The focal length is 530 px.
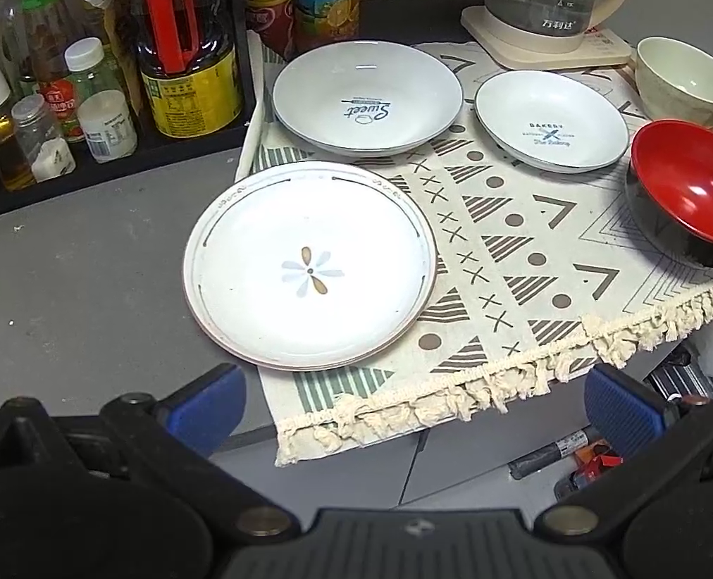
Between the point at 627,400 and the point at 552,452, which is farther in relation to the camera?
the point at 552,452

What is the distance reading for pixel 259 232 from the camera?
0.441 meters

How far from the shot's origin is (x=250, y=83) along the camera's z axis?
0.464 metres

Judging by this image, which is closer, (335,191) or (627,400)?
(627,400)

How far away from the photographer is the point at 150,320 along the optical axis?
16.22 inches

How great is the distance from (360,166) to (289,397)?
24.2 centimetres

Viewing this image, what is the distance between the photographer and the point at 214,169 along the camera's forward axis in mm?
505

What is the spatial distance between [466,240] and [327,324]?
0.144 meters

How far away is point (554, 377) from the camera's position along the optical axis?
1.296ft

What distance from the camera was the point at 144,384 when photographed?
1.253 ft

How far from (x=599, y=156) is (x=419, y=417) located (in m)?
0.338

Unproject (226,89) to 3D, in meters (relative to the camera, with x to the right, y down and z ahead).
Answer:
(-0.130, -0.190, 0.473)

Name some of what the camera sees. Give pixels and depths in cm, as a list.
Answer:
- flower plate (311,265): 42.9 cm
- patterned cloth (508,251): 44.3 cm

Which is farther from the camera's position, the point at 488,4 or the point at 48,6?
the point at 488,4

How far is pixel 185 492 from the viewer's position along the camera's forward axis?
0.070 metres

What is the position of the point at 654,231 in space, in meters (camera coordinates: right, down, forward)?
(0.255, -0.046, 0.398)

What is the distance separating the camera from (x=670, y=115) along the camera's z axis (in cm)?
51.7

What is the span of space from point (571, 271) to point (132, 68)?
46.6 centimetres
